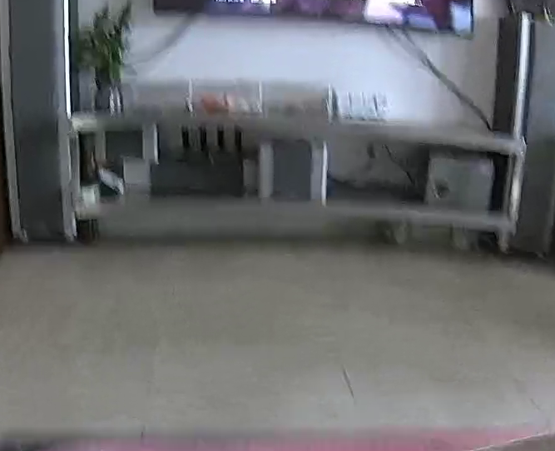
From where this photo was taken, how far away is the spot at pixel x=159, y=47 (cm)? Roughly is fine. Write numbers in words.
two hundred fourteen centimetres

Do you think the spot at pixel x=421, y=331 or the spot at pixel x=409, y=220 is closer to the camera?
the spot at pixel x=421, y=331

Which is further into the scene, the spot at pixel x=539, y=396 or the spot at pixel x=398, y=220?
the spot at pixel x=398, y=220

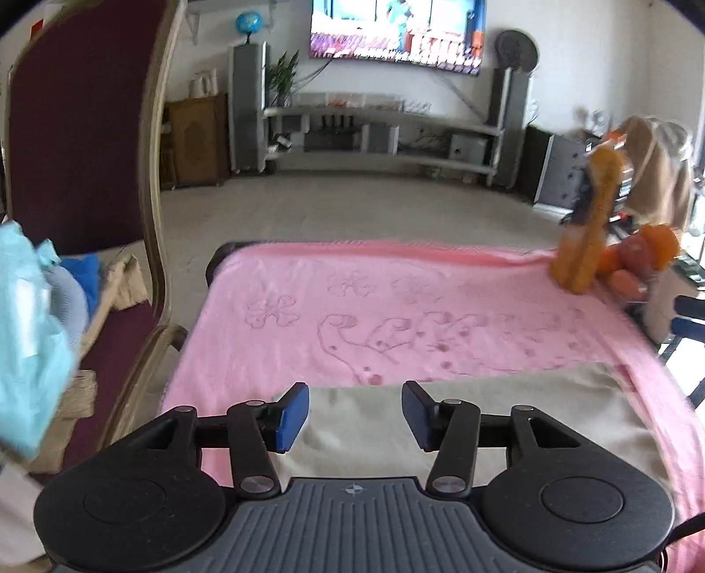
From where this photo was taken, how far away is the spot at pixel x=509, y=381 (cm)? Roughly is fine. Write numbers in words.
thirty-two centimetres

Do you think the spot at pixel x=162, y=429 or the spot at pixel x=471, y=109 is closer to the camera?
the spot at pixel x=162, y=429

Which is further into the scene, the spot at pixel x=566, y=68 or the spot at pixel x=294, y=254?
the spot at pixel x=566, y=68

